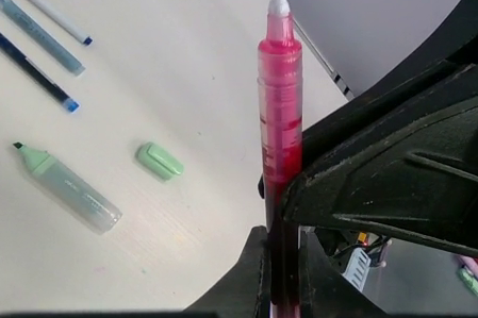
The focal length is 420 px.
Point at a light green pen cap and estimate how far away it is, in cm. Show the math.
Position in the image: (152, 155)
Edge pixels: (140, 146), (177, 175)
Size in the image = sqrt((177 - 140)^2 + (175 - 146)^2) = 47 px
Physical size: about 4.6 cm
Distance from the camera = focal length * physical size / size in the image = 420 * 4.6 / 47 = 41.1 cm
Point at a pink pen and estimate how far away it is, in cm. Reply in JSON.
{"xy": [280, 69], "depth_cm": 8.3}
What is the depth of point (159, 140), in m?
0.446
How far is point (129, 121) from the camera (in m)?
0.427
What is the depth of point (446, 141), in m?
0.114
